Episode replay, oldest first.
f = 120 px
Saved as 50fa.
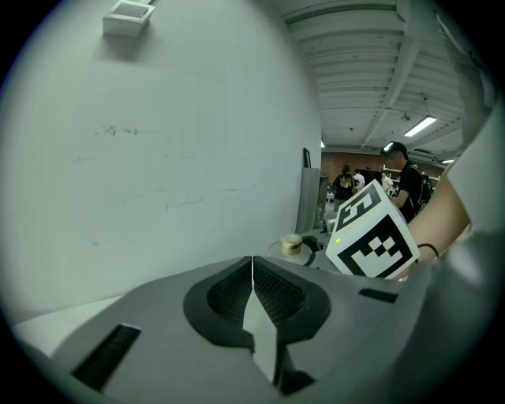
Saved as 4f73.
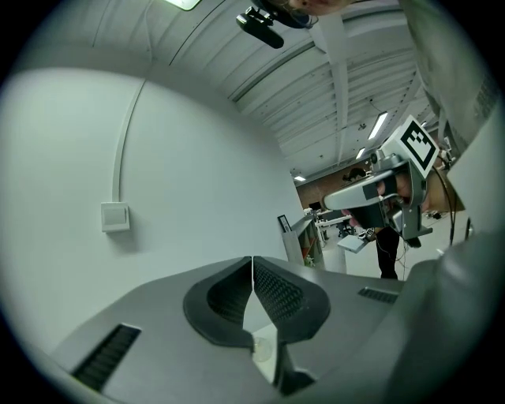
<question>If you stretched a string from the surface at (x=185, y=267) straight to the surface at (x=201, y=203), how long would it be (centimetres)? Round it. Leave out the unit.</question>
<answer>28</answer>
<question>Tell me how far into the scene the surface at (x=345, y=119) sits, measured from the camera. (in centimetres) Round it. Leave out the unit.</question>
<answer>151</answer>
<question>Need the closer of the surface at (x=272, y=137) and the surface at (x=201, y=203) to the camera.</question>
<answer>surface at (x=201, y=203)</answer>
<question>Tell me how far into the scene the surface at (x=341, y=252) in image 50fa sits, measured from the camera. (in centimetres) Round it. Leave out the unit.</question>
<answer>8</answer>
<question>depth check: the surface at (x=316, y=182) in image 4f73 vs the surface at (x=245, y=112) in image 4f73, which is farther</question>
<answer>surface at (x=316, y=182) in image 4f73</answer>
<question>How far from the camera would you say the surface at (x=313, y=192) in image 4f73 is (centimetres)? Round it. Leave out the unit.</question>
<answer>522</answer>
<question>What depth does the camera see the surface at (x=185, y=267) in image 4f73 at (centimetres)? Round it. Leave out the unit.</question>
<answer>38</answer>
